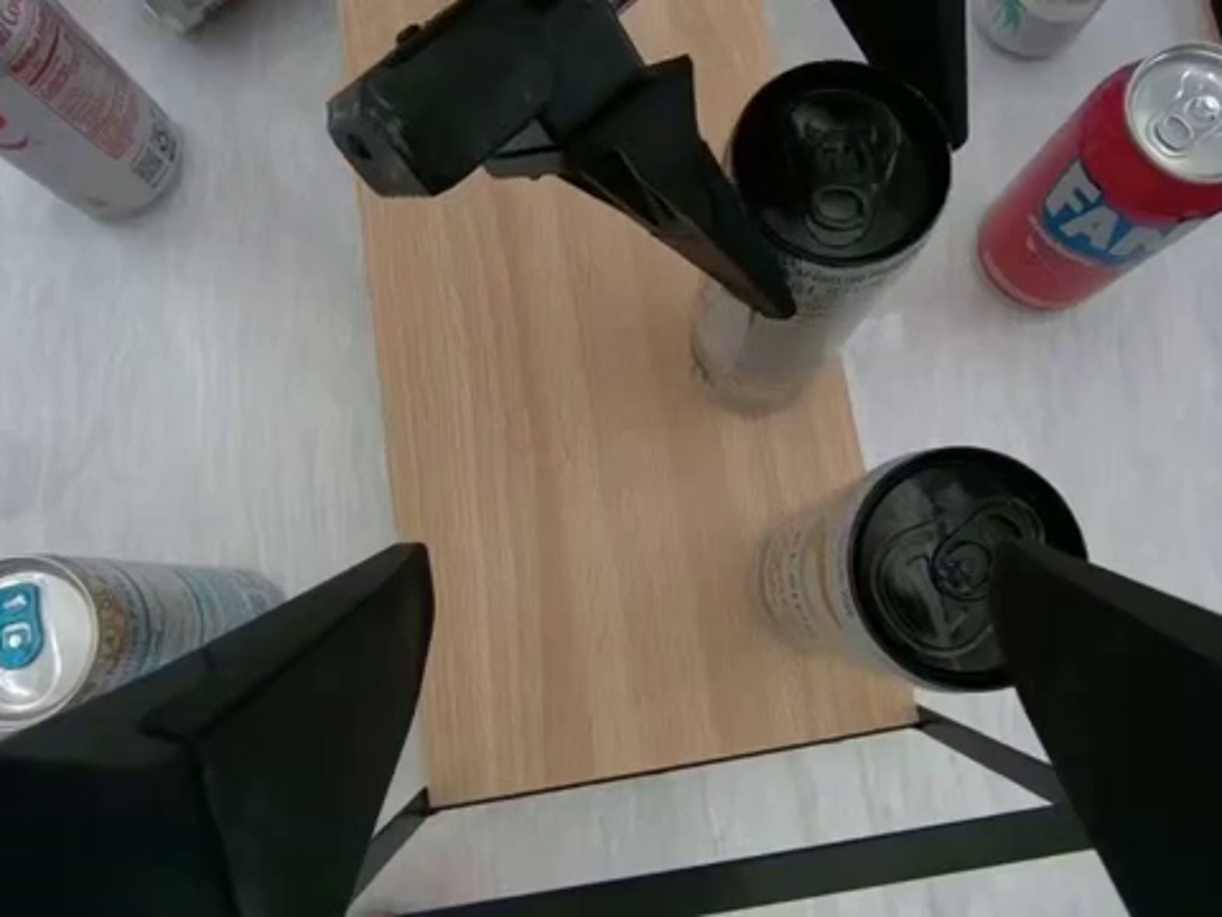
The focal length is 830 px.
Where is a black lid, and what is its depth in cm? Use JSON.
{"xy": [958, 500], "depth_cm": 18.9}
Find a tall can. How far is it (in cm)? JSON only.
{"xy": [1157, 154], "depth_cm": 28.9}
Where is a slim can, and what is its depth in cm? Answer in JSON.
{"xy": [54, 625], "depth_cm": 24.8}
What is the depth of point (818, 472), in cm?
34.5
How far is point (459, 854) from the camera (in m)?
0.36
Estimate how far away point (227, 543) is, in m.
0.38
